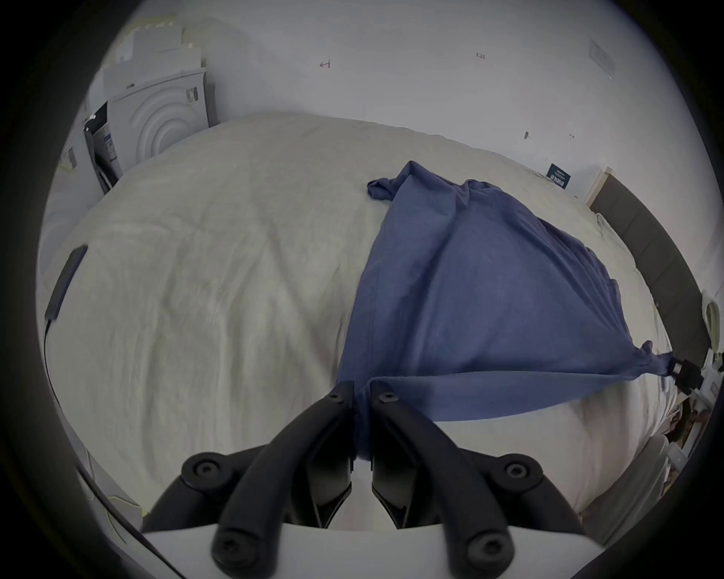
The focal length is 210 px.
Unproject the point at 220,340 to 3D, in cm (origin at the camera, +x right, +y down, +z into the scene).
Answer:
(-11.2, 3.9, 14.2)

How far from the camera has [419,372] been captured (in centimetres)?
14.6

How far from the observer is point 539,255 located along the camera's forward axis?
24.3 cm

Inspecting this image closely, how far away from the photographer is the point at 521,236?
263 millimetres

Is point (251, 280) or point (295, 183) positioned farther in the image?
point (295, 183)

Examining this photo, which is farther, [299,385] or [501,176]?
[501,176]

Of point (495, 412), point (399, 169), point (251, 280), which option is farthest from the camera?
point (399, 169)

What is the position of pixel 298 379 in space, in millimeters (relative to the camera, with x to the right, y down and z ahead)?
(-45, 63, 137)

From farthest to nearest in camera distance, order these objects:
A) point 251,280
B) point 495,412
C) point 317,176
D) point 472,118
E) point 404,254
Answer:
point 472,118, point 317,176, point 404,254, point 251,280, point 495,412

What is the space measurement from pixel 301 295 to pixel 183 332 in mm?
112

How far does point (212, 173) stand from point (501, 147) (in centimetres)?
115.8

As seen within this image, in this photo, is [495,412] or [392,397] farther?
[495,412]

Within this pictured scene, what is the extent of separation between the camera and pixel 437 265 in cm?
20.4

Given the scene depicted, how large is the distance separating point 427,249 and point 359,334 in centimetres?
11.7

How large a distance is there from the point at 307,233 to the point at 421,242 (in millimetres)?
121

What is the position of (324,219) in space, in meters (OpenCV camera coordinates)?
(-0.044, -0.083, 0.237)

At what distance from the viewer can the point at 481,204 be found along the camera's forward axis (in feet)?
0.96

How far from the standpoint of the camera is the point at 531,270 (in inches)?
8.96

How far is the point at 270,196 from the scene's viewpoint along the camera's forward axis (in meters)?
0.25

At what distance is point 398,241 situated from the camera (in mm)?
211

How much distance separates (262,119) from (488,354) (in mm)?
1003

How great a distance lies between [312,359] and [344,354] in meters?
0.03

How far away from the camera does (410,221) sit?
0.749 feet
